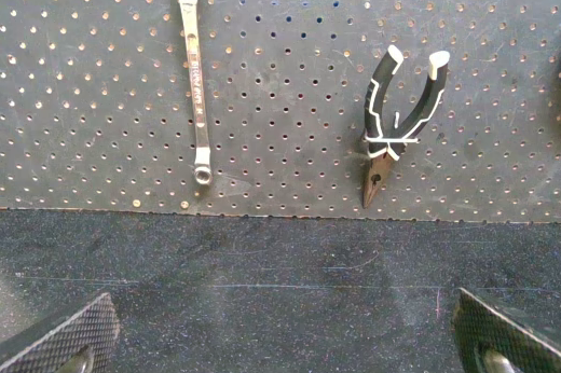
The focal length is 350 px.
How much up-down offset separates the long wrench from the TCP's approach line in the tool frame? Answer in a sentence. Answer: The long wrench is 7.1 centimetres up.
Which direction, left or right, aligns the end effector with the perforated pegboard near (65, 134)? Tell me briefly. Answer: Left, that's it.
Would the gripper still be short of the perforated pegboard after advancing 40 centimetres in the direction it points? Return a boolean. Answer: false
